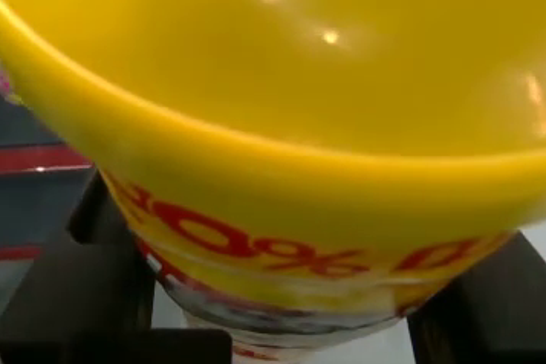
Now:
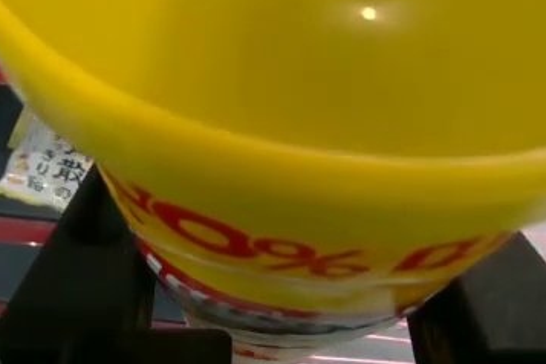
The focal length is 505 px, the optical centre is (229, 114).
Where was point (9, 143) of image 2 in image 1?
out of view
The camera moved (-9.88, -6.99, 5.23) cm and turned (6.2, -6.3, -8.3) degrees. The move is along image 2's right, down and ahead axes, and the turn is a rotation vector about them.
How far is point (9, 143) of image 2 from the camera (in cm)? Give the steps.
Match in image 1: out of view, so can't triangulate
Depth by eye ~ 71.2 cm
